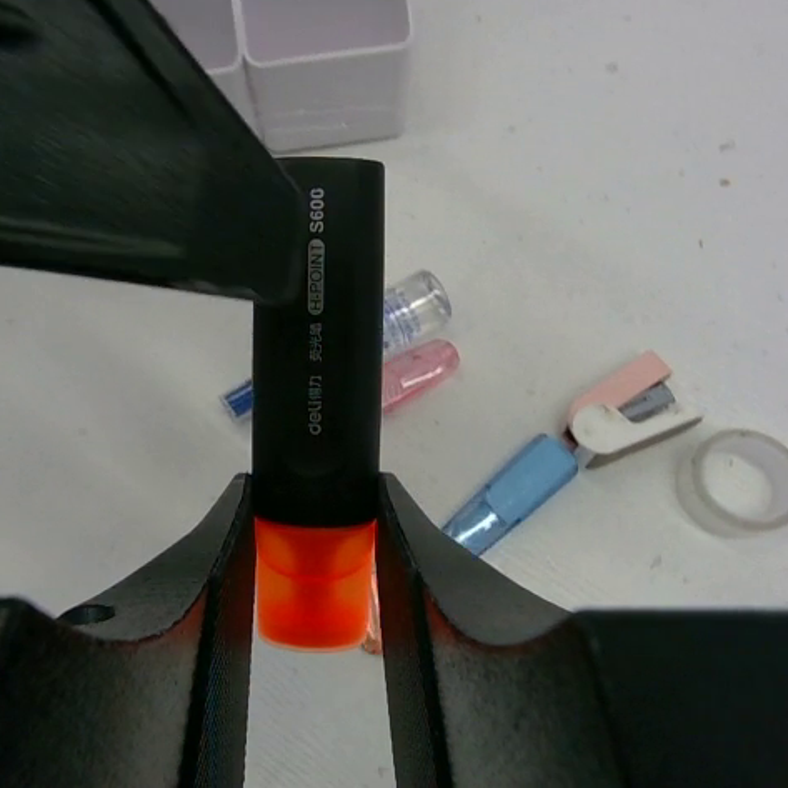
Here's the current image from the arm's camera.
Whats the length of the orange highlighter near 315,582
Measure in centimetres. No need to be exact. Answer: Approximately 10 cm
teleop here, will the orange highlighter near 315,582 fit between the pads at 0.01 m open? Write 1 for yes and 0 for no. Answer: 0
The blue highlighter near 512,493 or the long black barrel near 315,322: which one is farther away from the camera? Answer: The blue highlighter
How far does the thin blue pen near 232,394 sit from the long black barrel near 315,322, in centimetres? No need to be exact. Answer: Approximately 22 cm
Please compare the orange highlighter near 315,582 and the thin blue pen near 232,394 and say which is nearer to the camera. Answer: The orange highlighter
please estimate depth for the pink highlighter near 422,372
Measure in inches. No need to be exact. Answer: Approximately 14 in
